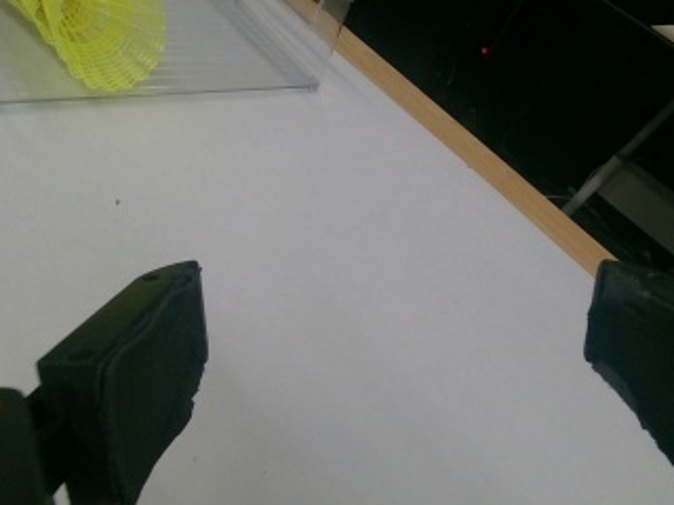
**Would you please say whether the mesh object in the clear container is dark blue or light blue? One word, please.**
Yellow

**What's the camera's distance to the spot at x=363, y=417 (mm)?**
~203mm

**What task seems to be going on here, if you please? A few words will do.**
Moving an open gripper over a table

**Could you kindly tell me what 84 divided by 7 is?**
84 divided by 7 is 12.

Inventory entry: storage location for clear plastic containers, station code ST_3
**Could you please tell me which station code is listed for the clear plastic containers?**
The station code listed for the clear plastic containers is ST_3.

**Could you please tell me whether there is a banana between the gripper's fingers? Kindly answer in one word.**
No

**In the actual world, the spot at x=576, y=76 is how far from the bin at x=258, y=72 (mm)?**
~1324mm

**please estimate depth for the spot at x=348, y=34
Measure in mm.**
~527mm

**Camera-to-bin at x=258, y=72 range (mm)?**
~353mm

